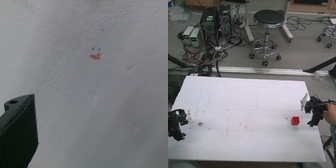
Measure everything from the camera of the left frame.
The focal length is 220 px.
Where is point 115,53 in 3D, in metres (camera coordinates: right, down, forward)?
(0.025, -0.024, 0.173)

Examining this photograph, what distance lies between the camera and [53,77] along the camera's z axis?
0.625 feet

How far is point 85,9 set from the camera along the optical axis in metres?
0.175

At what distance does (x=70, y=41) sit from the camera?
0.182m

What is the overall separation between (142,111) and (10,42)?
12.8 centimetres

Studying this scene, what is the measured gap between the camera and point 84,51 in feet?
0.591

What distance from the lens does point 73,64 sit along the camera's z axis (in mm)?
184

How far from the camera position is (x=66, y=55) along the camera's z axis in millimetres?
184

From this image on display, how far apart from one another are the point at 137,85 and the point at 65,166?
0.332 ft

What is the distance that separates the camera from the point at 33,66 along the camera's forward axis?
194 millimetres

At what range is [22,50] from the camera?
7.66 inches

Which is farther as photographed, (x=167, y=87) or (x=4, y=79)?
(x=4, y=79)

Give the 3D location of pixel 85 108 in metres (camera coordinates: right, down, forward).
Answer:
(0.002, 0.021, 0.187)

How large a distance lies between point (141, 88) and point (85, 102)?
4.8cm

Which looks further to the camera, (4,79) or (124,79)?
(4,79)

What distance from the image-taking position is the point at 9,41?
0.196 metres

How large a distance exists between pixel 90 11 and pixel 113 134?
0.102 meters

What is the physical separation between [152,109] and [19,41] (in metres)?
0.126

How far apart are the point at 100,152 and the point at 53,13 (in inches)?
4.90

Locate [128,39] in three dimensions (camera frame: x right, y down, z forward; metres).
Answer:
(0.034, -0.034, 0.169)
